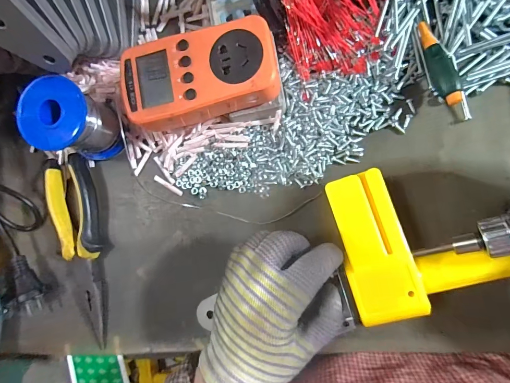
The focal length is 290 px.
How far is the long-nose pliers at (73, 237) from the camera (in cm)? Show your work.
Edges: (58, 154), (105, 345)
Real size across the view ~ 19.4 cm
Size in pixels = sqrt((105 - 58)**2 + (345 - 154)**2) = 197 px
Depth = focal length * real size / size in pixels = 290 * 19.4 / 197 = 28.6 cm
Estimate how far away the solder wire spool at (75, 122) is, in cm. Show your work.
Edges: (15, 118), (117, 118)
Real size across the view ~ 9.6 cm
Size in pixels = 117 - 15 = 102 px
Depth = focal length * real size / size in pixels = 290 * 9.6 / 102 = 27.3 cm
